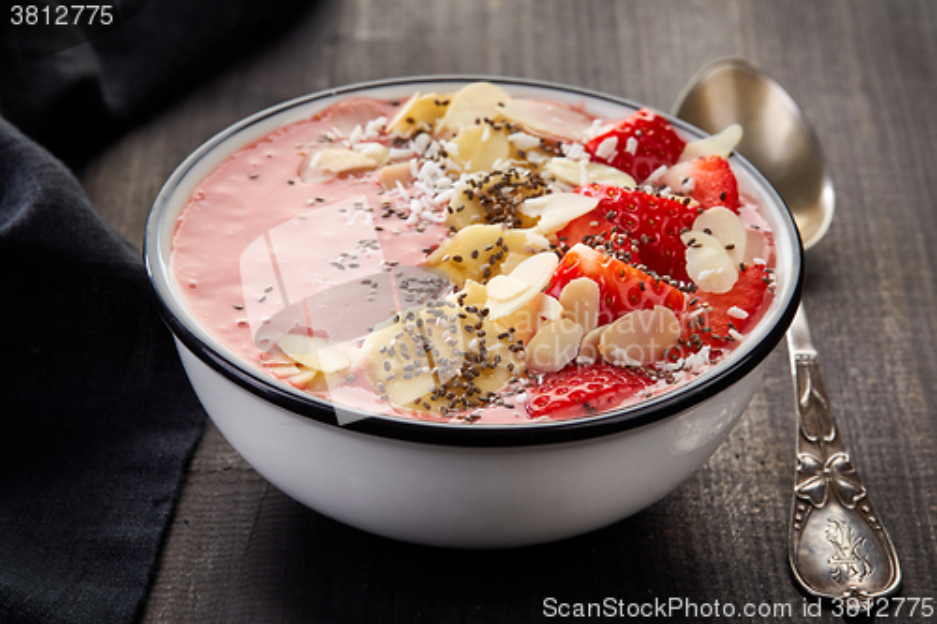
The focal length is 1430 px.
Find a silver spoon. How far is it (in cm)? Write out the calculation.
Position in the image: (823, 456)
Edge pixels: (741, 59), (857, 606)
Size in pixels = sqrt((857 - 741)**2 + (606 - 59)**2) = 559 px
Physical size ~ 14.1 cm
Distance = focal length * physical size / size in pixels = 1430 * 14.1 / 559 = 36.1 cm
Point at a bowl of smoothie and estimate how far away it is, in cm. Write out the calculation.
Position in the image: (471, 302)
Edge pixels: (156, 291), (791, 313)
Size in pixels = sqrt((791 - 156)**2 + (313 - 291)**2) = 635 px
Physical size ~ 14.1 cm
Distance = focal length * physical size / size in pixels = 1430 * 14.1 / 635 = 31.8 cm
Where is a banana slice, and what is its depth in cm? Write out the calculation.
Position in the image: (443, 355)
Edge pixels: (364, 368), (518, 343)
Size in pixels = sqrt((518 - 364)**2 + (368 - 343)**2) = 156 px
Physical size ~ 3.3 cm
Distance = focal length * physical size / size in pixels = 1430 * 3.3 / 156 = 30.2 cm
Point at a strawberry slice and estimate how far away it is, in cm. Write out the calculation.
Position in the image: (636, 227)
Edge pixels: (570, 222), (684, 246)
Size in pixels = sqrt((684 - 570)**2 + (246 - 222)**2) = 116 px
Physical size ~ 2.7 cm
Distance = focal length * physical size / size in pixels = 1430 * 2.7 / 116 = 33.3 cm
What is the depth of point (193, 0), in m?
0.50
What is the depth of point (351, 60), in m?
0.51
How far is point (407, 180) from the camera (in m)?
0.36
